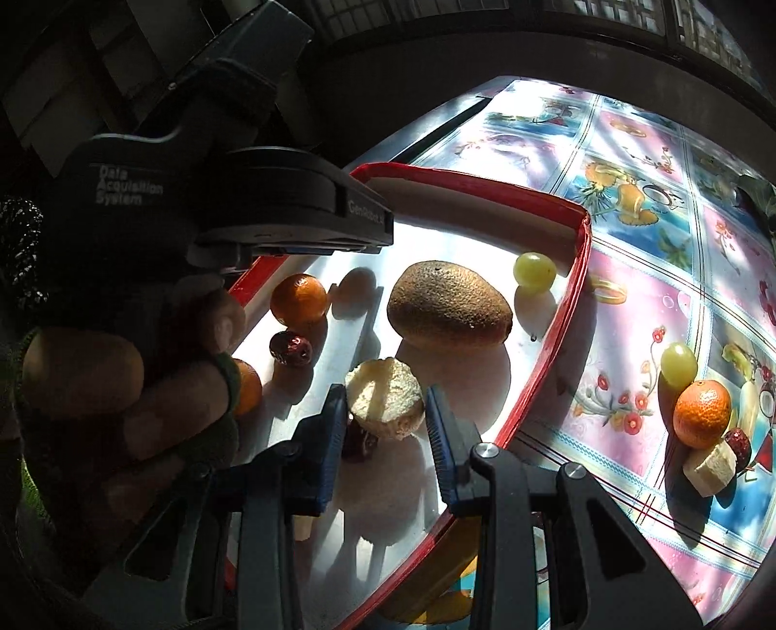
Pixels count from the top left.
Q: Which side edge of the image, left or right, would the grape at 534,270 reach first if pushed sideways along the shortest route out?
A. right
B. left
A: A
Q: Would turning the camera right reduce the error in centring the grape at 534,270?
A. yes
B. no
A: A
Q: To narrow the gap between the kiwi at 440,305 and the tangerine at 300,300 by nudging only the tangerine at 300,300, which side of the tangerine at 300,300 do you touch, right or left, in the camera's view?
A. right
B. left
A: B
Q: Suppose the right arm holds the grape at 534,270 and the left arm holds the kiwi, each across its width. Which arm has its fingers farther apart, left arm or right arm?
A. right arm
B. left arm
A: B
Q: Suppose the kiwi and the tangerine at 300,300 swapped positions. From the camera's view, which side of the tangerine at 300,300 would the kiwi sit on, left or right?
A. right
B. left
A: B
